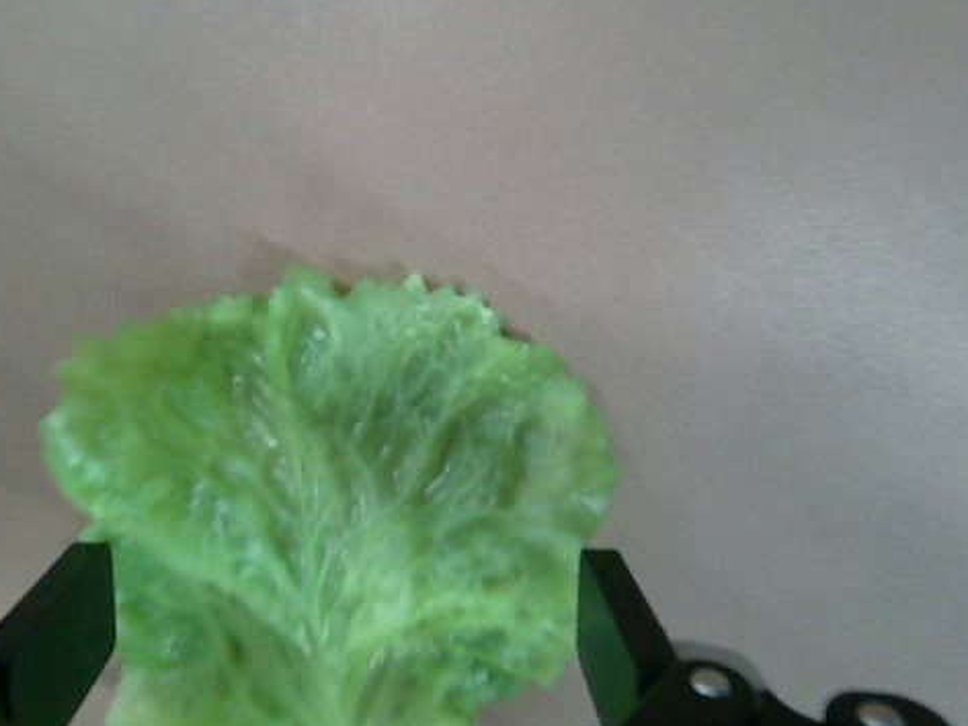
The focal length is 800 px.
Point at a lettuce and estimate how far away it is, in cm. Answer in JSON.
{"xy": [343, 489], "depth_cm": 15.8}
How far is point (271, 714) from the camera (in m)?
0.161
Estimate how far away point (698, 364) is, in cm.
16.6
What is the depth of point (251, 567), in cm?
15.7
